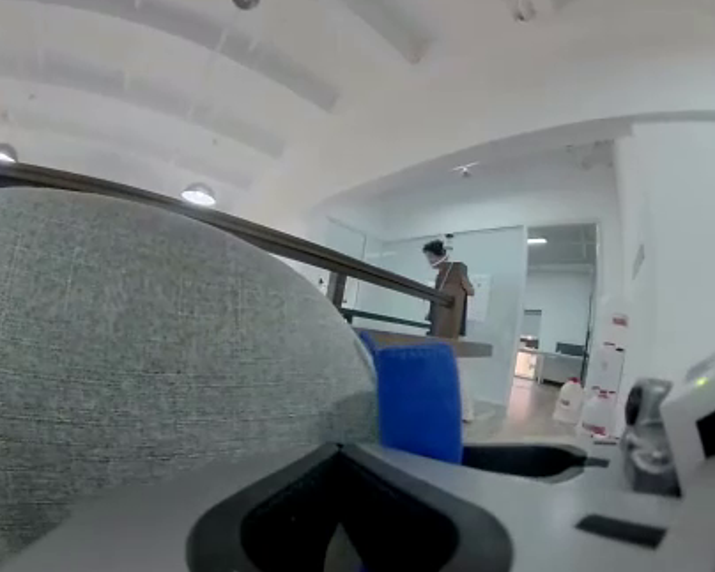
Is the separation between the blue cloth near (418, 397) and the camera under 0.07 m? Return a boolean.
false

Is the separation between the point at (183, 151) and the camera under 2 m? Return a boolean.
false

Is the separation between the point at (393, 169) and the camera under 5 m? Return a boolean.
true

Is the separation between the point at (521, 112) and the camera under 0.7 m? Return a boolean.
false

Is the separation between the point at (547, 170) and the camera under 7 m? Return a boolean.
true

